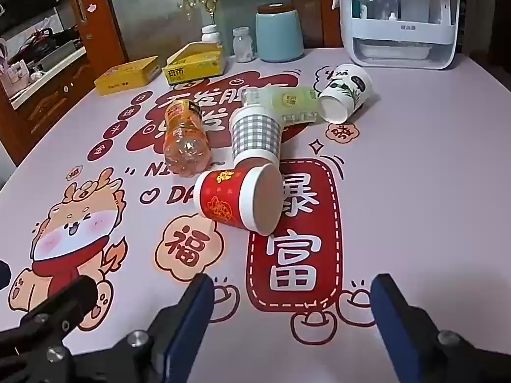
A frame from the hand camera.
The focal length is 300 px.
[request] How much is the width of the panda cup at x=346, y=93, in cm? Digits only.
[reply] 6.4
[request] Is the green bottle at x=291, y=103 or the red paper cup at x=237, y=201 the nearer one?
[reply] red paper cup
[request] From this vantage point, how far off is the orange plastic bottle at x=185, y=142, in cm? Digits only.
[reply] 35.7
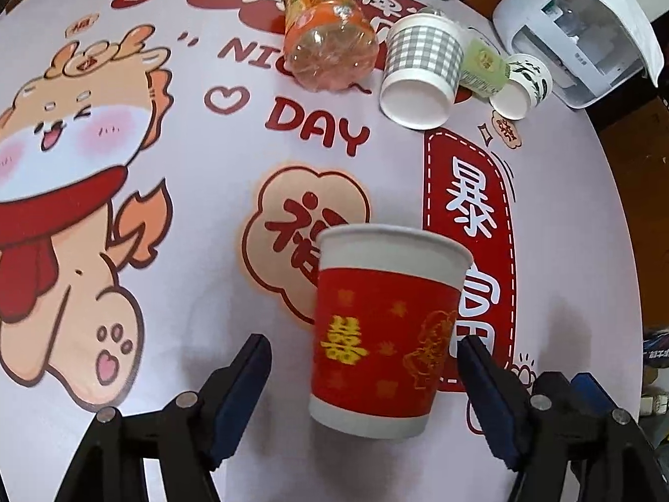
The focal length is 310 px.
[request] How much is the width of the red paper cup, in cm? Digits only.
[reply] 5.4
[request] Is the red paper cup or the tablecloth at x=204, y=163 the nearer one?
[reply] red paper cup
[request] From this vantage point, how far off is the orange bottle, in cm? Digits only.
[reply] 14.6
